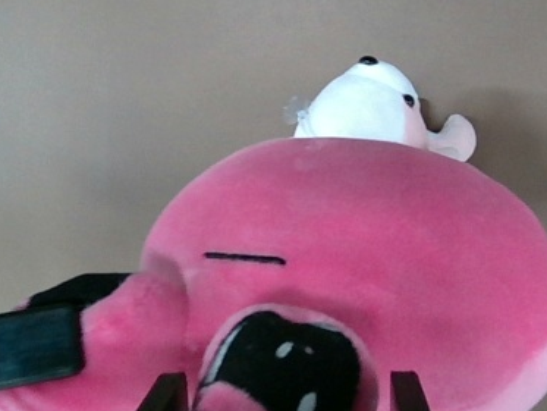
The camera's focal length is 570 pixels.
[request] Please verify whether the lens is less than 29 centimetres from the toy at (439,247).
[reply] yes
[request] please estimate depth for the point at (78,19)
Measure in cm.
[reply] 84.8 centimetres
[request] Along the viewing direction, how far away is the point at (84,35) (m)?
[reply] 0.845 metres
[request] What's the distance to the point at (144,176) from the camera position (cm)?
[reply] 81.3 centimetres
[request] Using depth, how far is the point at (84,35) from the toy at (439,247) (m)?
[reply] 0.781 metres
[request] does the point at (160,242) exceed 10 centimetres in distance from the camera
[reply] yes
